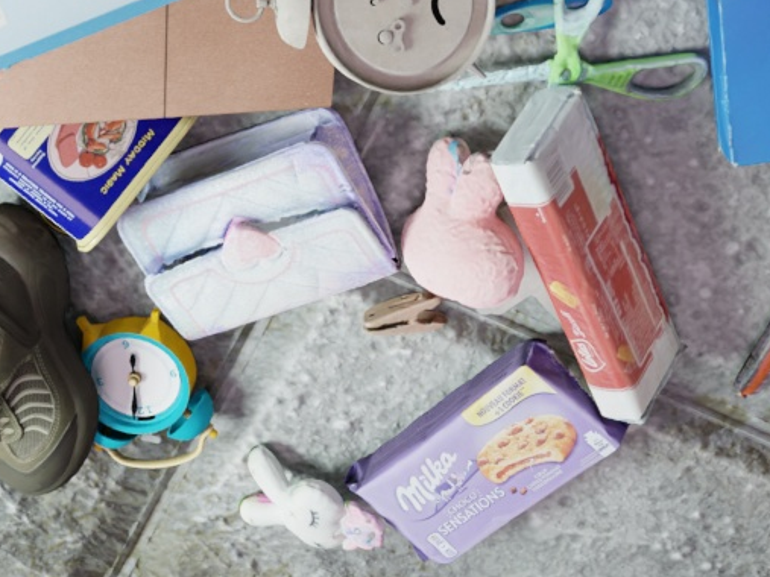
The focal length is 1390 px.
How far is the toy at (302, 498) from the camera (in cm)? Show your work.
Opposite edges: (244, 460), (382, 544)
True span ≈ 12.1 cm
Span in the image = √((382 - 244)² + (544 - 460)²) = 162 px
Distance = focal length × true span / span in the image = 1390 × 12.1 / 162 = 103.8 cm
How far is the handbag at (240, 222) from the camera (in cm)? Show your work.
Opposite edges: (134, 264), (371, 183)
True span ≈ 16.5 cm
Span in the image = √((371 - 134)² + (264 - 183)²) = 250 px
Distance = focal length × true span / span in the image = 1390 × 16.5 / 250 = 91.7 cm
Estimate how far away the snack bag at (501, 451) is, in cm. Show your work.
Opposite edges: (385, 521), (579, 382)
True span ≈ 17.0 cm
Span in the image = √((579 - 385)² + (521 - 382)²) = 239 px
Distance = focal length × true span / span in the image = 1390 × 17.0 / 239 = 98.9 cm
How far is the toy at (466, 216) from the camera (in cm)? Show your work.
Opposite edges: (459, 140), (459, 304)
True span ≈ 10.4 cm
Span in the image = 304 - 140 = 164 px
Distance = focal length × true span / span in the image = 1390 × 10.4 / 164 = 88.1 cm
